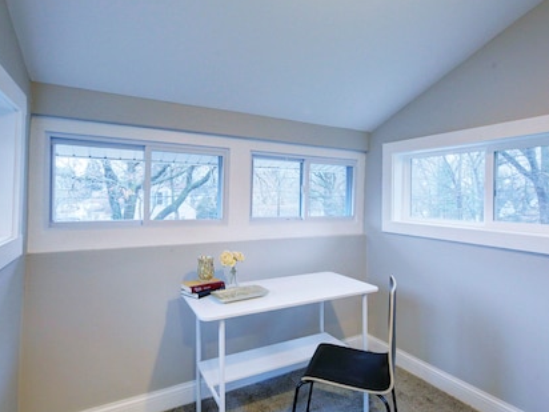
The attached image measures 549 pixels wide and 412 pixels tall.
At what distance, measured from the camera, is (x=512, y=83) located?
203cm

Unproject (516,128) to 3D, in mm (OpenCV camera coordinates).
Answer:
(1406, -463, 2004)

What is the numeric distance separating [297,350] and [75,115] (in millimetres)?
1995

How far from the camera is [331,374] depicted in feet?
5.69

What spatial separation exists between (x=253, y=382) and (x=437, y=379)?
1.32m

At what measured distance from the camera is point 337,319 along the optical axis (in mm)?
2829

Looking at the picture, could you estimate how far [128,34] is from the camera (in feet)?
4.91

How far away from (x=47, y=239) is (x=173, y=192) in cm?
77

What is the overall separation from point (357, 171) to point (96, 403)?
2.55 metres

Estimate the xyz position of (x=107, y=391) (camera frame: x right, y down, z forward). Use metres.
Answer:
(-1.00, 1.09, 1.87)

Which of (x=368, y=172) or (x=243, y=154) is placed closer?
(x=243, y=154)

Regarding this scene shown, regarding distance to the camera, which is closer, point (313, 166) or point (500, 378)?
point (500, 378)

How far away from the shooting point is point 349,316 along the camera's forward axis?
2.89m

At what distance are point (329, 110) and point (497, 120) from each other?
41.3 inches

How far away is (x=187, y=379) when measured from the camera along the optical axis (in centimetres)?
212

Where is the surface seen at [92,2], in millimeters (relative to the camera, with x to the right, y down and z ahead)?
(-803, -897, 1314)

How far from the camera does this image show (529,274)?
2.01m

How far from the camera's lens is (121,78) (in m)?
1.72

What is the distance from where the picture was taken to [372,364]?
1836mm

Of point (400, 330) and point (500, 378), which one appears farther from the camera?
point (400, 330)

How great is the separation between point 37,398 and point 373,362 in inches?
72.7

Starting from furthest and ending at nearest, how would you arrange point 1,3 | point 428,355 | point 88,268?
point 428,355, point 88,268, point 1,3

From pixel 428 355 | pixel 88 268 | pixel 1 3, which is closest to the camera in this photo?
pixel 1 3
